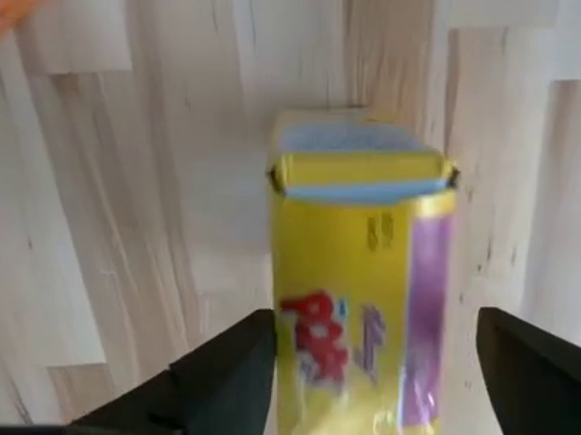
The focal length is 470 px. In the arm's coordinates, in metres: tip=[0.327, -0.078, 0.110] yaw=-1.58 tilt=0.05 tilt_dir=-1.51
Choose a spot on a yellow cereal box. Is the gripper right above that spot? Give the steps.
Yellow cereal box: pixel (358, 291)
Going straight down, the gripper lands at: (383, 326)
Offset right in the picture ≈ -0.007 m
Offset up in the picture ≈ 0.013 m
Picture right, in the arm's axes = (cos(yaw), sin(yaw)) = (cos(-1.58), sin(-1.58)) = (-0.009, -1.000)
Picture up, in the arm's axes = (-sin(yaw), cos(yaw)) = (1.000, -0.009)
Move = offset right * picture right + offset up * picture up = -0.007 * (-0.009, -1.000) + 0.013 * (1.000, -0.009) = (0.013, 0.007) m
New position = tip + move = (0.327, -0.078) + (0.013, 0.007) = (0.340, -0.071) m
Distance to move = sqrt(0.013^2 + 0.007^2) = 0.015 m
Lined up (within 0.02 m)? 0.015 < 0.02, so yes
